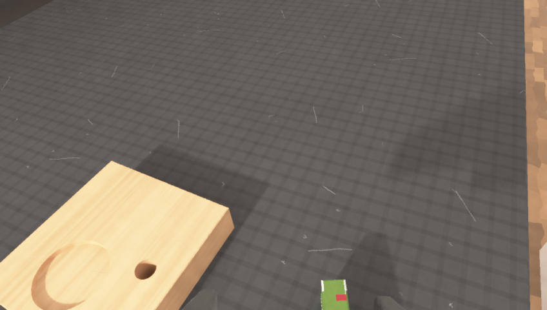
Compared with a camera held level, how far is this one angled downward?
45 deg.
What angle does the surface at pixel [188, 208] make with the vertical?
90 deg.
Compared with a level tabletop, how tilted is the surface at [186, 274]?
90 deg.
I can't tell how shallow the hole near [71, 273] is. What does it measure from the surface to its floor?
0.004 m.
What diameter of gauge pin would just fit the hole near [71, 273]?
0.043 m.
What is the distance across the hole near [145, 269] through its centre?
0.012 m.
